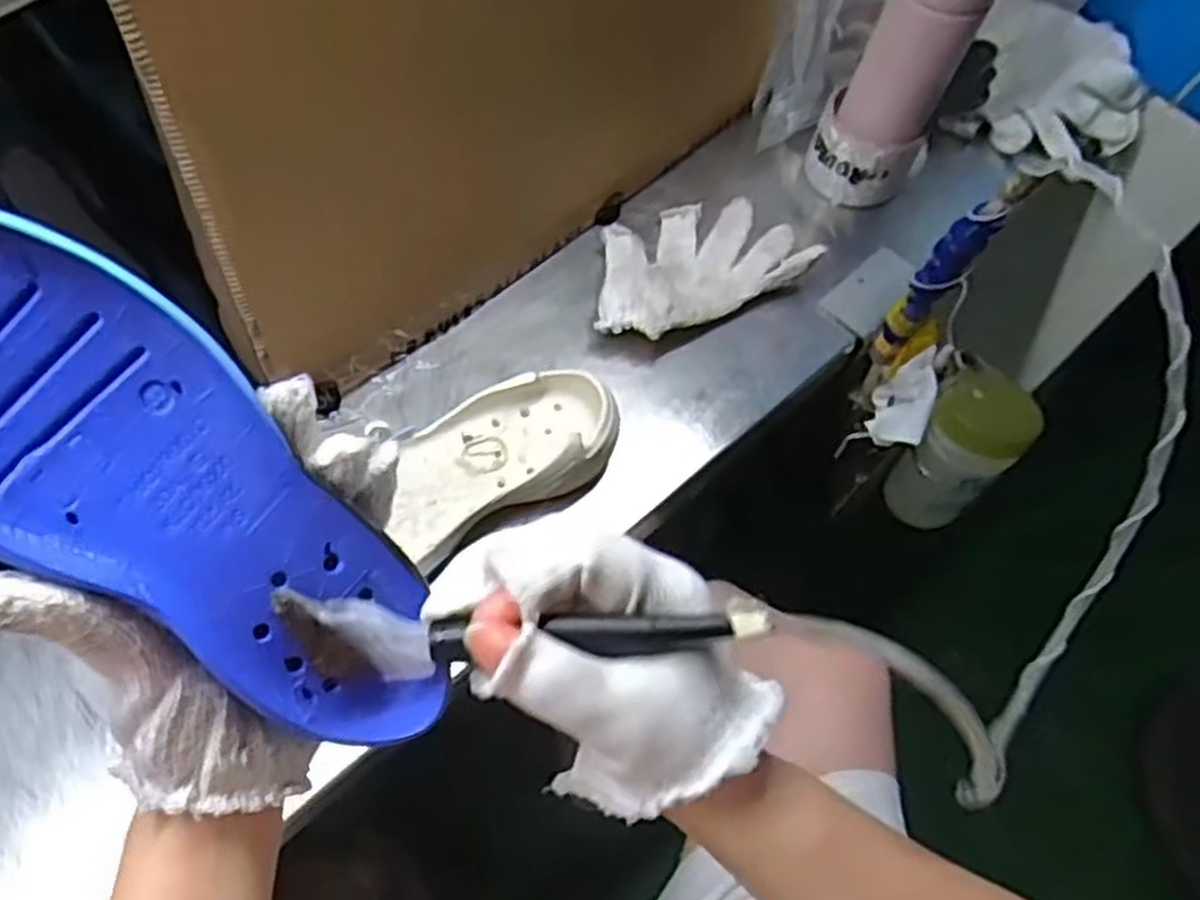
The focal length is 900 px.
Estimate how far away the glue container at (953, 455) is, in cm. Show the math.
Endpoints: (1004, 375), (914, 529)
Real span ≈ 15.1 cm
Span in pixels = √((1004 - 914)² + (529 - 375)²) = 178 px
Distance from the camera = focal length × real span / span in pixels = 900 × 15.1 / 178 = 76.3 cm
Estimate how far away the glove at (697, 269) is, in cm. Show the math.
Endpoints: (596, 311), (827, 248)
Real span ≈ 18.5 cm
Span in pixels = √((827 - 596)² + (311 - 248)²) = 239 px
Distance from the camera = focal length × real span / span in pixels = 900 × 18.5 / 239 = 69.7 cm
